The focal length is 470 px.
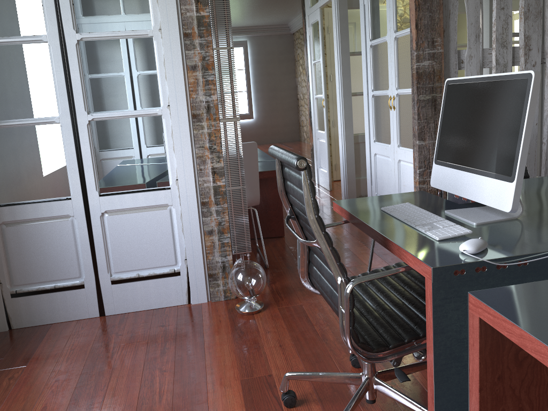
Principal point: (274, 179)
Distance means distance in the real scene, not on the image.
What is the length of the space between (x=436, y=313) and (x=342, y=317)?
11.4 inches

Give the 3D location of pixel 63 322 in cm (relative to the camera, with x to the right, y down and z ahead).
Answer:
(-122, 84, 275)

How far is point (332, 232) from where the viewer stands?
13.6 feet

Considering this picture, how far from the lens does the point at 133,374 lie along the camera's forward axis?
216 centimetres

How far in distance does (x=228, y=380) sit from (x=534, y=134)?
94.6 inches

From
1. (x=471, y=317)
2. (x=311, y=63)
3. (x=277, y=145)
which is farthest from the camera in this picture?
(x=277, y=145)

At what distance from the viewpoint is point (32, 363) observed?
2.33 m

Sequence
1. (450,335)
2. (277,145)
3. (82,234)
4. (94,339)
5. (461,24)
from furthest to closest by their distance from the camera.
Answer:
(277,145), (461,24), (82,234), (94,339), (450,335)

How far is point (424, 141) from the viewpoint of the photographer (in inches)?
113

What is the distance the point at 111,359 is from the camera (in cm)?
231

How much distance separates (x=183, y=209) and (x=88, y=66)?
3.11ft

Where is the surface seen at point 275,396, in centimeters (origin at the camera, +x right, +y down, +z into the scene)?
(1, 89, 193)

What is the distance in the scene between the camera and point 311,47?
6.02 metres

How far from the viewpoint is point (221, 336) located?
245 centimetres

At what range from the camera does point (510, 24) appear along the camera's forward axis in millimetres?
2891

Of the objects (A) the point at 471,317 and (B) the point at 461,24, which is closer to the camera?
(A) the point at 471,317

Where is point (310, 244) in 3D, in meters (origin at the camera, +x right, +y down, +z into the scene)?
(0.11, 0.20, 1.45)

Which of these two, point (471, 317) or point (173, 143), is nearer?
point (471, 317)

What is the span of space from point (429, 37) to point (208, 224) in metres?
1.70

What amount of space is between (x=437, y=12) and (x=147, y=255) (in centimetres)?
221

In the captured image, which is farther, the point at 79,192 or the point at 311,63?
the point at 311,63

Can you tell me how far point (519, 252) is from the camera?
129 cm

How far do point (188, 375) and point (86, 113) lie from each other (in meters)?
1.48
